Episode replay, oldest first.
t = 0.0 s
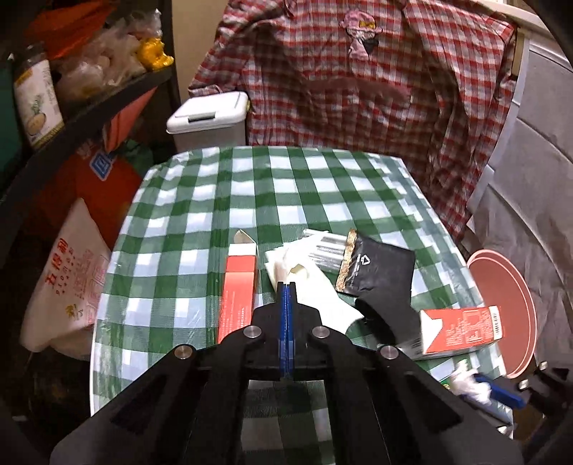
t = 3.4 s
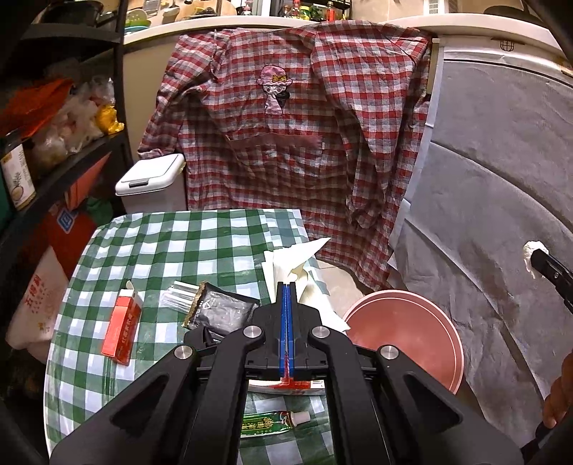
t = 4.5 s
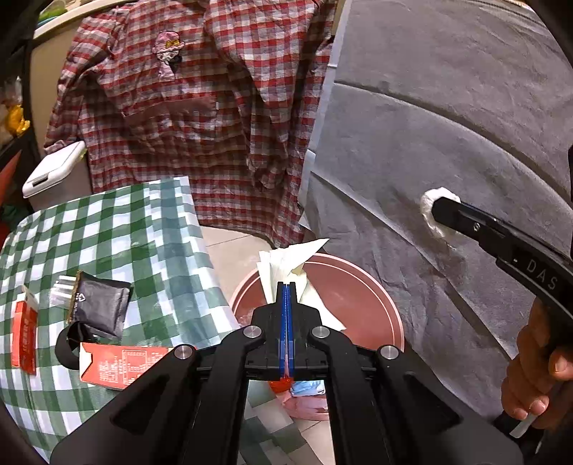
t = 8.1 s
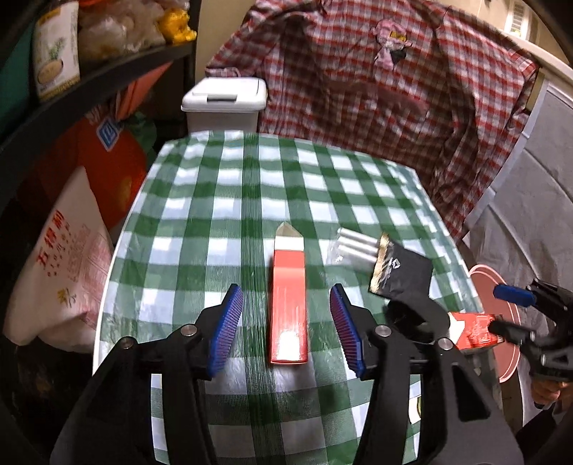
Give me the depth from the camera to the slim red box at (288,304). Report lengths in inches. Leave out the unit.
6.0
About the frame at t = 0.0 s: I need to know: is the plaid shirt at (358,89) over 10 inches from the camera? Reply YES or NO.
YES
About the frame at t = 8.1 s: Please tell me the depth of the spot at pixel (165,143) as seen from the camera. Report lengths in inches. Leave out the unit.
11.5
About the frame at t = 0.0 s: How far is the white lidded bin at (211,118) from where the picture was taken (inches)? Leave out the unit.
16.6
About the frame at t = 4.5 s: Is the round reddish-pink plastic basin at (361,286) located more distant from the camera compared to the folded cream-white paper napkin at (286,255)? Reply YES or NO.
YES
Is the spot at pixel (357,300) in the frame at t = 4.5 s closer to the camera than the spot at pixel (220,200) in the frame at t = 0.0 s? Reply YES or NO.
NO
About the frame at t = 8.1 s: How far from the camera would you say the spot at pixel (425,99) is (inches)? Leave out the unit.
16.7
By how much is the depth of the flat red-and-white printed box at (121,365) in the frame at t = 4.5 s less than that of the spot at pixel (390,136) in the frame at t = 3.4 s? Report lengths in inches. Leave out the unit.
11.5
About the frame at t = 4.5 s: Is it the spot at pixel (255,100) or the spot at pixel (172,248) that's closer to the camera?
spot at pixel (172,248)
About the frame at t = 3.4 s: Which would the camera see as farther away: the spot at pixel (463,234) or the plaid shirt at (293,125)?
plaid shirt at (293,125)
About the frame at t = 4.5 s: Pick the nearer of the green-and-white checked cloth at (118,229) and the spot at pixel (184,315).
spot at pixel (184,315)
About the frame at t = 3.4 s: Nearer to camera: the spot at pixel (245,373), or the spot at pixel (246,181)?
spot at pixel (245,373)
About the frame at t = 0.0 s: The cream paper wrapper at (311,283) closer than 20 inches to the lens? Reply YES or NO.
YES
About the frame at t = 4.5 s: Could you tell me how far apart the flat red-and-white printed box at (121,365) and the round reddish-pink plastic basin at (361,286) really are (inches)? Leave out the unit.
13.6
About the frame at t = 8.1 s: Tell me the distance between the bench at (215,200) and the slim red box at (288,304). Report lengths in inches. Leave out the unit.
6.0
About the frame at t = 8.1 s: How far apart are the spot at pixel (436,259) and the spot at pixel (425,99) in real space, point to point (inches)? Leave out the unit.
18.1
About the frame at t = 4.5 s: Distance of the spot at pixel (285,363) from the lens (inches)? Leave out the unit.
2.7
